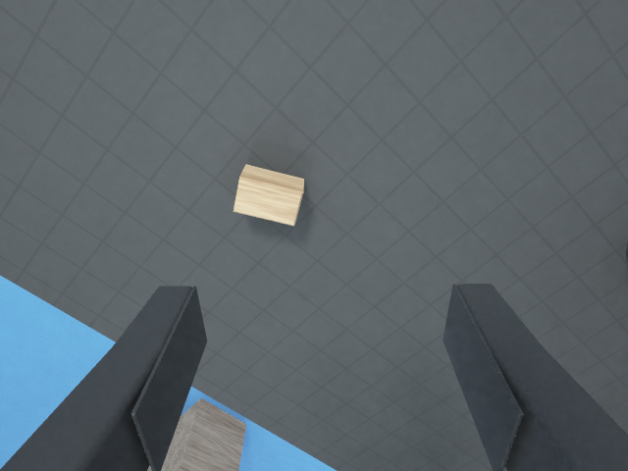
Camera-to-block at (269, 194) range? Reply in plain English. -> Roughly 23.1 cm.
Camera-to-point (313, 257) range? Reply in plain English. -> Roughly 28.1 cm.
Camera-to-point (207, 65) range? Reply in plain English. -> Roughly 22.2 cm.
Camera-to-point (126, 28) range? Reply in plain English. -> Roughly 21.4 cm.
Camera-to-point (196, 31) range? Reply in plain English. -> Roughly 21.5 cm.
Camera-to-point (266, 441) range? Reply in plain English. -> Roughly 150.8 cm.
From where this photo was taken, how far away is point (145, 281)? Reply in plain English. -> About 29.0 cm from the camera.
